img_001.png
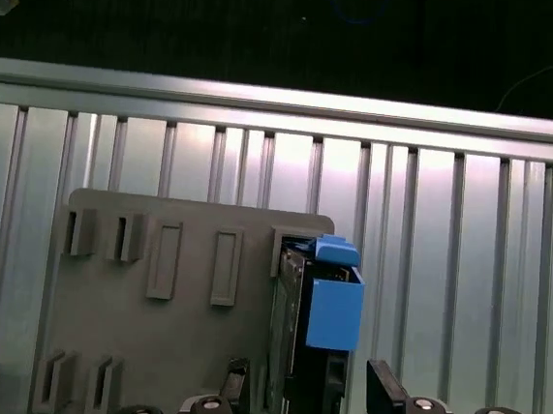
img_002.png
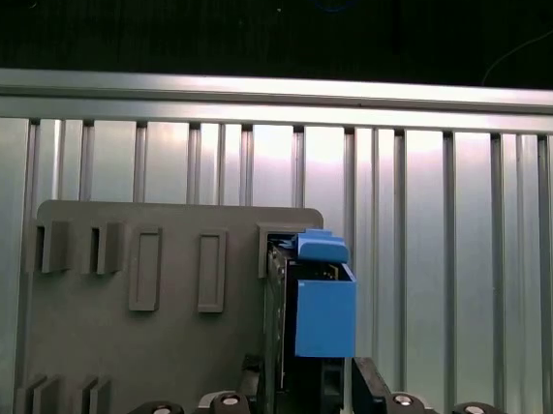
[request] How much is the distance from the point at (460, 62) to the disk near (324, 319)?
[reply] 1253 millimeters
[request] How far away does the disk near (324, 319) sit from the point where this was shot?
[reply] 131 millimeters
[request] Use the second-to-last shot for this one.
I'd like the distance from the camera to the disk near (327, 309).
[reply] 147 millimeters
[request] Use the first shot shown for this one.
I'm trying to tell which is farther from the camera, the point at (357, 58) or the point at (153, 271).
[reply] the point at (357, 58)
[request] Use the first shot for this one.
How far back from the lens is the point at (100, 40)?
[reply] 1144 millimeters
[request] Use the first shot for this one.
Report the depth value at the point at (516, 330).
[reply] 308 millimeters
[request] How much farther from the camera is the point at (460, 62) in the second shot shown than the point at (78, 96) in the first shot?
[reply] 842 millimeters
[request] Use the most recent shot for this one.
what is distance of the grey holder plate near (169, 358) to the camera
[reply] 275 millimeters
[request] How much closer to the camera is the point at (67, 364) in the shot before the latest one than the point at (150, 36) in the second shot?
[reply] 839 millimeters
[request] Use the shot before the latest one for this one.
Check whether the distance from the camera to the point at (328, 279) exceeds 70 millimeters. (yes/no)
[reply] yes
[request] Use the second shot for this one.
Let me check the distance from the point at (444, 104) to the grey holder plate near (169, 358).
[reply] 287 millimeters
